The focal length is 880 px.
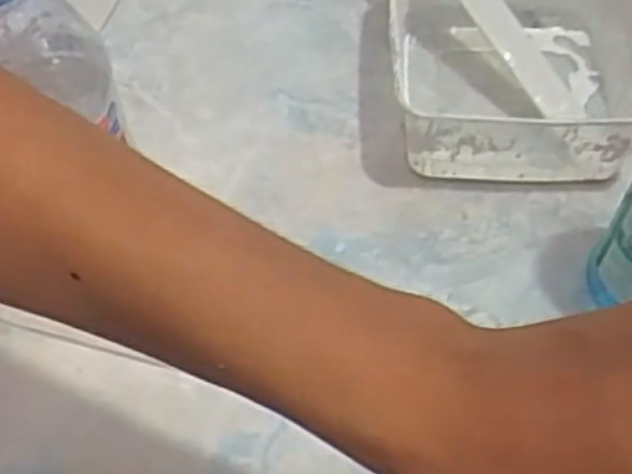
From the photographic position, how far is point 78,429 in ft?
1.531

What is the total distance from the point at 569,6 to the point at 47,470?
1.515 ft

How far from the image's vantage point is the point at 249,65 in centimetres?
61.3

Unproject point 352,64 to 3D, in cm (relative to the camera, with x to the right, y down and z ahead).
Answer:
(2.6, -12.1, 61.0)

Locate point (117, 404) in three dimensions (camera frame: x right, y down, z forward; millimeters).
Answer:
(-108, 90, 474)

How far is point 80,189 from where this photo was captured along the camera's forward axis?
0.234 m

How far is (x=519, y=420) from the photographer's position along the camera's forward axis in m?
0.219

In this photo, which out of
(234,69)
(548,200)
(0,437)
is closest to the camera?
(0,437)

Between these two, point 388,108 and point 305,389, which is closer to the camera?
point 305,389

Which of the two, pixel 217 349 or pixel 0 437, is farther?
pixel 0 437

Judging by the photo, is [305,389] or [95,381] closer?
[305,389]

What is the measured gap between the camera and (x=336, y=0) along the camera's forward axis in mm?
658

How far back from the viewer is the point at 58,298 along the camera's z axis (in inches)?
9.62

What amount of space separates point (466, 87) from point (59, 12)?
312 mm

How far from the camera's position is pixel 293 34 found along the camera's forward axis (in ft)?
2.083

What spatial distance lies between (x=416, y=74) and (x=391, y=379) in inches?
16.47

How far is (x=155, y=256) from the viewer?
0.229 meters

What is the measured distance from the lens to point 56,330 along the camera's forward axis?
49.9 centimetres

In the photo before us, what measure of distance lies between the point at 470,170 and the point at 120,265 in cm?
35.6

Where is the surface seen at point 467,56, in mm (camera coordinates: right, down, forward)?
(109, -129, 627)

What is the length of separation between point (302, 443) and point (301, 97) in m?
0.246

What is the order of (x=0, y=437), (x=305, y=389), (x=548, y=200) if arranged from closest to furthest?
(x=305, y=389)
(x=0, y=437)
(x=548, y=200)

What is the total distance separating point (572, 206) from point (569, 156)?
3.3cm
